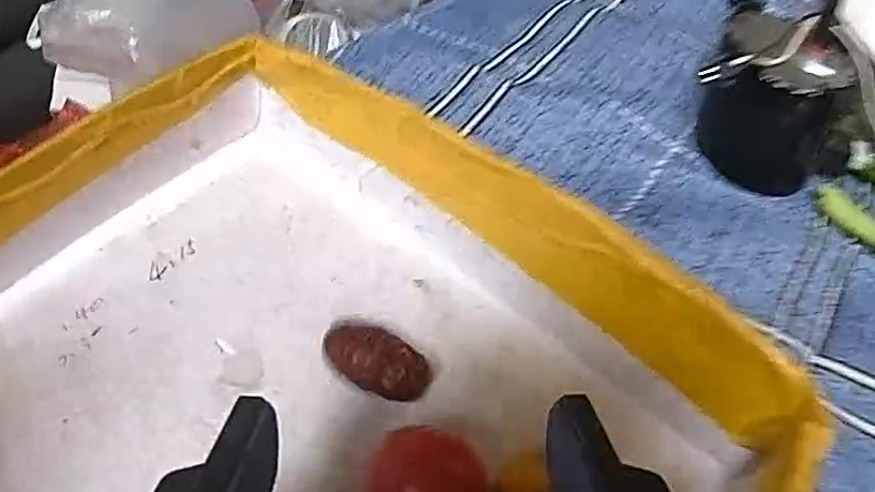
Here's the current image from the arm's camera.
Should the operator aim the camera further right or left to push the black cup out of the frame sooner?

left

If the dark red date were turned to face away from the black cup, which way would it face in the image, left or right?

left

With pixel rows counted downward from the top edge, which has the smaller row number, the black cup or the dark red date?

the black cup

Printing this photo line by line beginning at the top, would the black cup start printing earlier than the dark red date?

yes

